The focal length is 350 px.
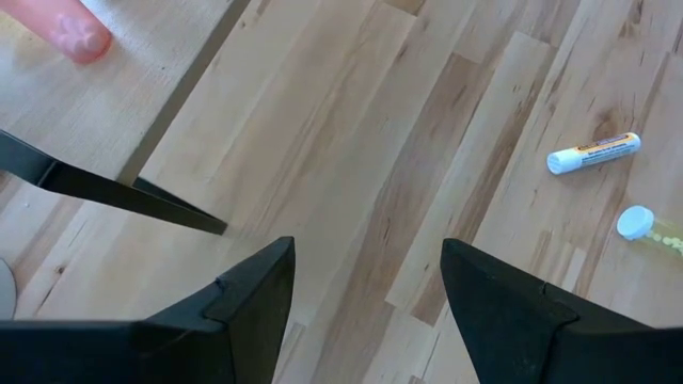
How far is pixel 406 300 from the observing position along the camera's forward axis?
0.276 metres

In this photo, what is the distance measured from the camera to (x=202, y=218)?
0.241 meters

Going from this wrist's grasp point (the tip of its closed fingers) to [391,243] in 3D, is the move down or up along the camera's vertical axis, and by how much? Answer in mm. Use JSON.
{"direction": "down", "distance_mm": 21}

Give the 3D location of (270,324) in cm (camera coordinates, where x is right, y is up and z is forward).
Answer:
(-1.7, -3.0, 8.0)

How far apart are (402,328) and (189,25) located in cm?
24.7

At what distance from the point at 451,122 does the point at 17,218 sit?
385mm

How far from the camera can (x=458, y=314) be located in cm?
9.5

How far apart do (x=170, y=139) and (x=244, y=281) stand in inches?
10.88

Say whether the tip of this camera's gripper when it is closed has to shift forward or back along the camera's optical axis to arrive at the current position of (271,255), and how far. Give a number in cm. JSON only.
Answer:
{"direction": "back", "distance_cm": 1.9}

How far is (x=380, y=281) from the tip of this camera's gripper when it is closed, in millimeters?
179

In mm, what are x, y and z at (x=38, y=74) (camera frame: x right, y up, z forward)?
(-141, 56, 159)

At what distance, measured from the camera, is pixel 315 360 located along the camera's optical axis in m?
0.269

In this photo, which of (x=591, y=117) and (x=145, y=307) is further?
(x=591, y=117)

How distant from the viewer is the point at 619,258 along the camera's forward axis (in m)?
0.280

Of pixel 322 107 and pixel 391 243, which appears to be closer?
pixel 391 243

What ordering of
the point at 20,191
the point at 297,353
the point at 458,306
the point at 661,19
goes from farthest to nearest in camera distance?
1. the point at 661,19
2. the point at 20,191
3. the point at 297,353
4. the point at 458,306

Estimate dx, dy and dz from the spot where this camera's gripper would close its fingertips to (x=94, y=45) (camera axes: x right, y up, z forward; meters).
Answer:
(-0.123, 0.087, 0.046)

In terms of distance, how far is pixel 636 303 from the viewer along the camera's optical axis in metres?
0.273

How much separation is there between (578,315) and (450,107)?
272 mm

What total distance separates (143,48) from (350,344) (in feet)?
0.780

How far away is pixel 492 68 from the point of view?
12.40 inches

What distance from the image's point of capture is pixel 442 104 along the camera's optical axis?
0.309m

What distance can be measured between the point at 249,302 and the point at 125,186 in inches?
4.66

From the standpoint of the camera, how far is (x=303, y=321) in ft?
0.900

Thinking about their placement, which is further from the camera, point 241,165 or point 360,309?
point 241,165

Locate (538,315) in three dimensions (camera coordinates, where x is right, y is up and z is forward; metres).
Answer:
(0.036, -0.022, 0.063)

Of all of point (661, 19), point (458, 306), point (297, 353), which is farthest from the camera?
point (661, 19)
